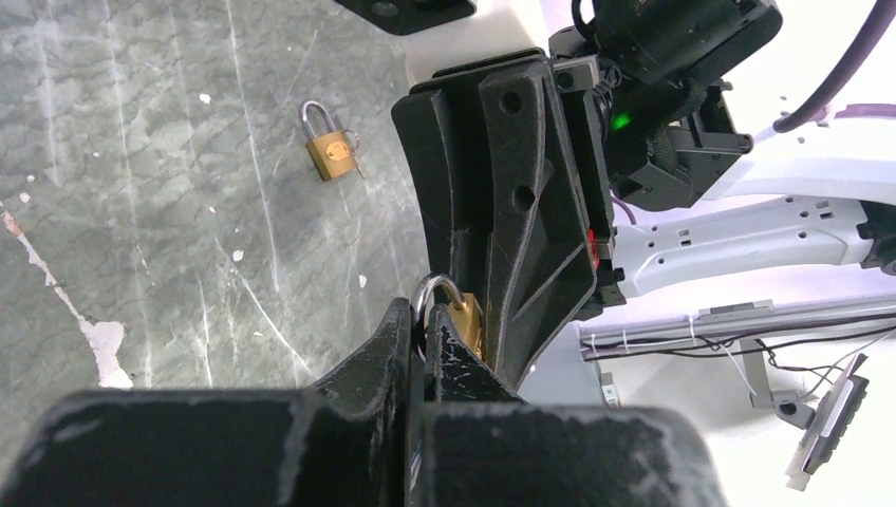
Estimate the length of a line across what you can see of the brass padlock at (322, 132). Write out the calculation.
Physical span ~ 6.2 cm
Edges: (309, 100), (341, 175)
Span in the image = sqrt((341 - 309)**2 + (175 - 100)**2) = 82 px
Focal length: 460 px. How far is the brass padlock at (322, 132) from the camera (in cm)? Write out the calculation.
Depth = focal length * physical span / span in the image = 460 * 6.2 / 82 = 34.8 cm
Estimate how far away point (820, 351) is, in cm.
73.6
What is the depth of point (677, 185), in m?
0.264
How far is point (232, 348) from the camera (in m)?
0.247
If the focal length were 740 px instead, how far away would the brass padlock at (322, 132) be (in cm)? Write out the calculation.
Depth = focal length * physical span / span in the image = 740 * 6.2 / 82 = 56.0 cm
